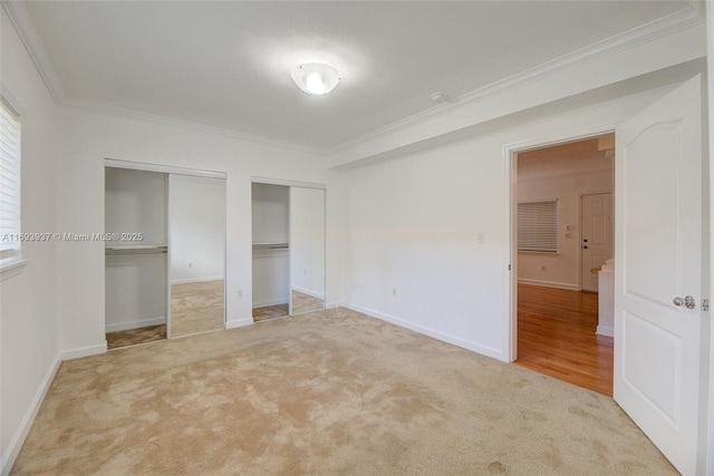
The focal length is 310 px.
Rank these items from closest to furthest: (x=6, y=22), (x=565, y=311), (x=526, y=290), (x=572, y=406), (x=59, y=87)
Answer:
(x=6, y=22) < (x=572, y=406) < (x=59, y=87) < (x=565, y=311) < (x=526, y=290)

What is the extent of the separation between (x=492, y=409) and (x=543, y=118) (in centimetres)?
251

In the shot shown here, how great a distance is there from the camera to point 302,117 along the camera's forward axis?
3.57 m

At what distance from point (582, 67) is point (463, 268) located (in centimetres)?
207

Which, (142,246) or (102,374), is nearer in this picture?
(102,374)

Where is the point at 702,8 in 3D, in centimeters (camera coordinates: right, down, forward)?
(194, -129, 172)

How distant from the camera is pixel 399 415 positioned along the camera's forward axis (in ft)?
7.09

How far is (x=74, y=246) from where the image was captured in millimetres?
3141

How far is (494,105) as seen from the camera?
111 inches

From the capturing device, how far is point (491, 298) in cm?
322

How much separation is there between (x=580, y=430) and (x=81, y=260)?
4581mm

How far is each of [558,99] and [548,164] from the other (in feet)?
14.1

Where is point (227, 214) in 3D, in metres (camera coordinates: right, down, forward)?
(-1.75, -0.31, 4.12)

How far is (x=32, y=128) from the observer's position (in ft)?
7.33

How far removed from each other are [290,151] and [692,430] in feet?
15.6

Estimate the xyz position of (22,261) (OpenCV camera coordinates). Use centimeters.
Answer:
(-207, 15, 191)

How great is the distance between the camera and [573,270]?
6754 mm

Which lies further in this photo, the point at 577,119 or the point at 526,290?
the point at 526,290

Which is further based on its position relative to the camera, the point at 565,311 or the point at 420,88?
the point at 565,311

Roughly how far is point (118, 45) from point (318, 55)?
1415mm

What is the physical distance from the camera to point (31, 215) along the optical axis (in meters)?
2.25

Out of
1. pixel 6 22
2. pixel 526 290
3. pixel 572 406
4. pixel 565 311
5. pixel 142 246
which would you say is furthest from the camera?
pixel 526 290

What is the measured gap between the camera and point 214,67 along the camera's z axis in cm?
247
